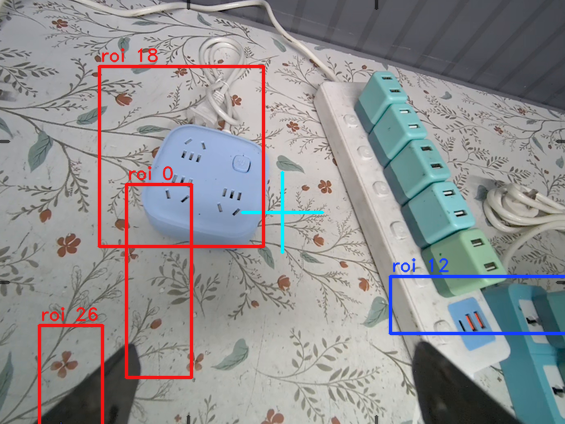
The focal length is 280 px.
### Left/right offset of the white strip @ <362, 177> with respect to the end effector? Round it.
right: 0.09 m

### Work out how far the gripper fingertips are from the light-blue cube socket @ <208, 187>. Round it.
0.16 m

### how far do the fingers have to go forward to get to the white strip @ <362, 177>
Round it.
0.20 m

